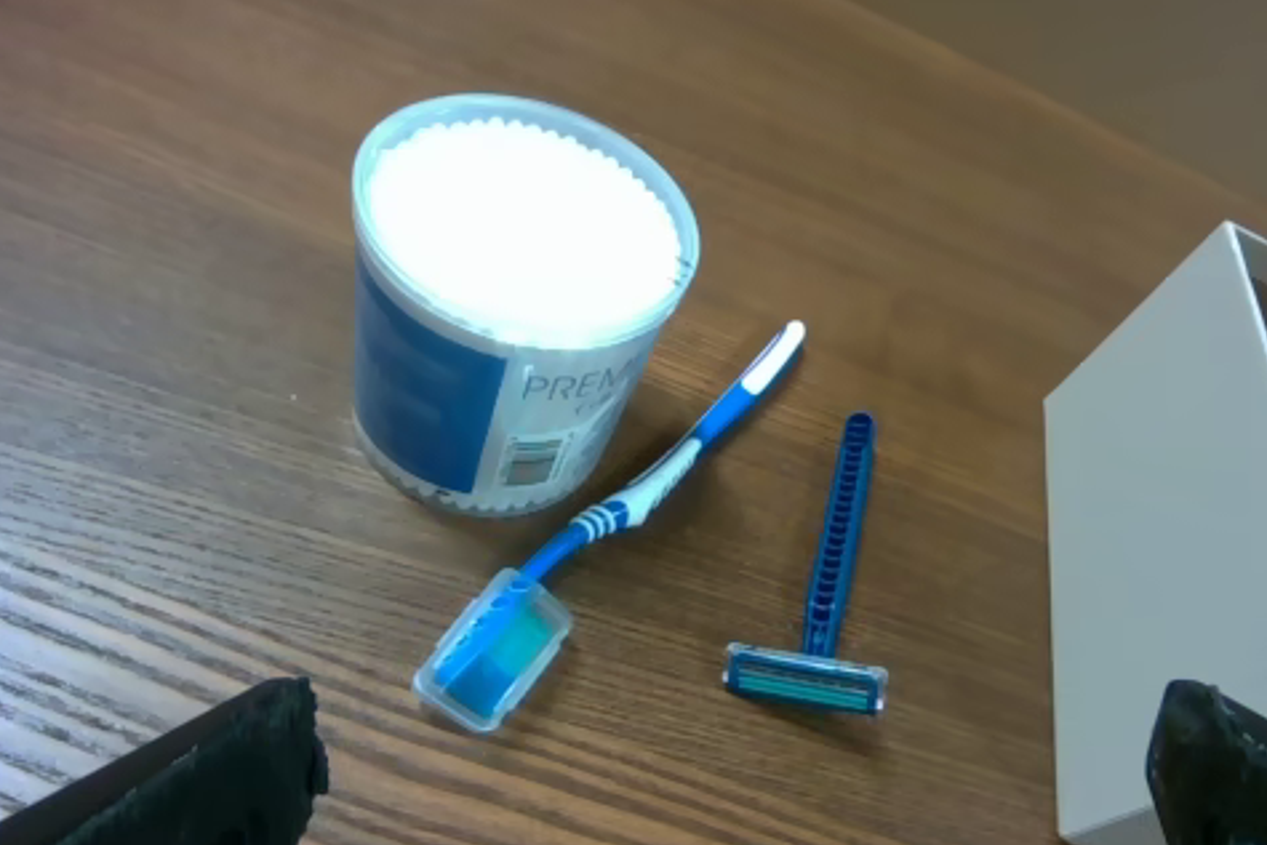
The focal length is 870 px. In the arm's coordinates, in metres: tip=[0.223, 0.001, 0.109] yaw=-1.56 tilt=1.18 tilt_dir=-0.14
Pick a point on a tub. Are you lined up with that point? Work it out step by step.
Tub: at (521, 297)
Spot straight below the gripper: below the picture
Offset right in the picture ≈ -0.033 m
Offset up in the picture ≈ 0.106 m
Picture right, in the arm's axes = (cos(yaw), sin(yaw)) = (cos(-1.56), sin(-1.56)) = (0.011, -1.000)
Picture up, in the arm's axes = (-sin(yaw), cos(yaw)) = (1.000, 0.011)
Move = offset right · picture right + offset up · picture up = -0.033 · (0.011, -1.000) + 0.106 · (1.000, 0.011) = (0.106, 0.034) m
Goal = tip + move = (0.223, 0.001) + (0.106, 0.034) = (0.329, 0.035) m
Distance to move = √(0.106² + 0.034²) = 0.111 m
Lined up (within 0.02 m)? 0.111 ≥ 0.02, so no
